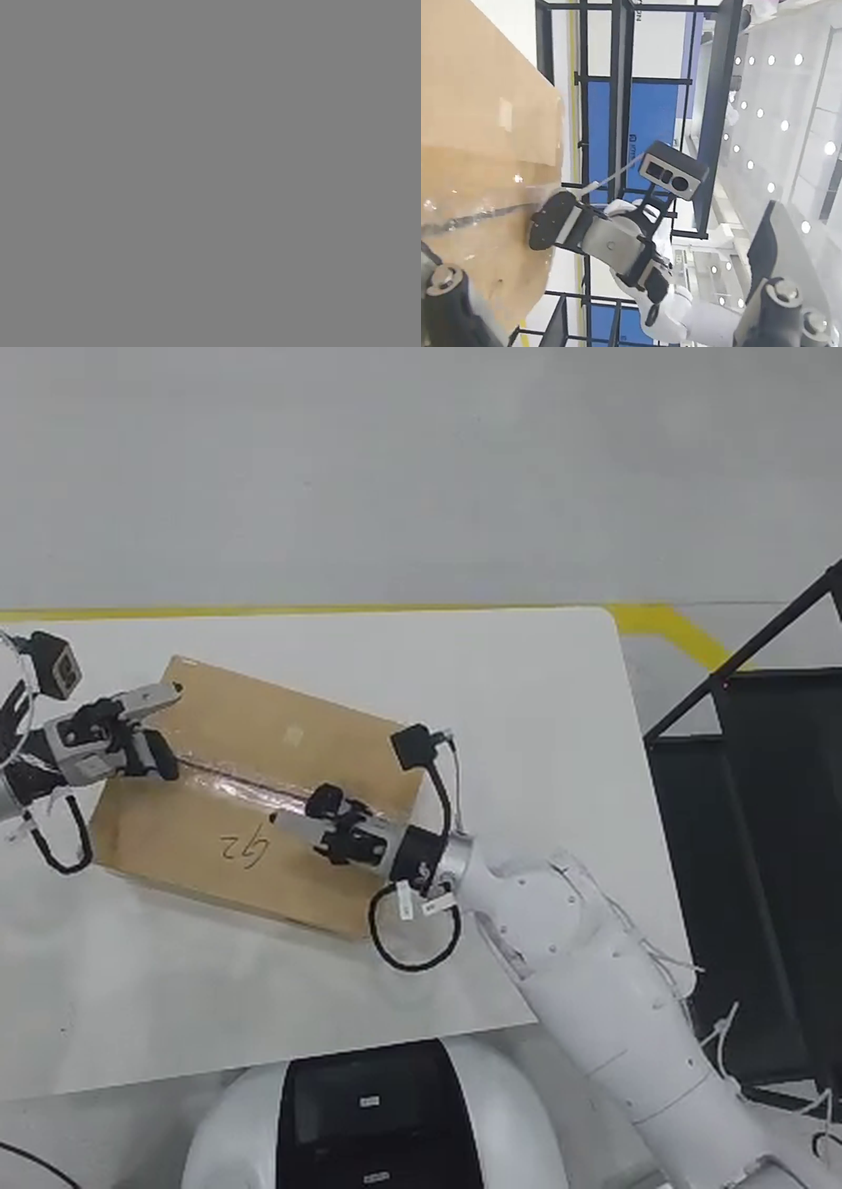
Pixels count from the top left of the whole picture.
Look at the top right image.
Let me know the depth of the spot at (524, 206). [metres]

0.26 m

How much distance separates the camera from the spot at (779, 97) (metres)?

5.78 m

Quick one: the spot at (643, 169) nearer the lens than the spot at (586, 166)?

yes

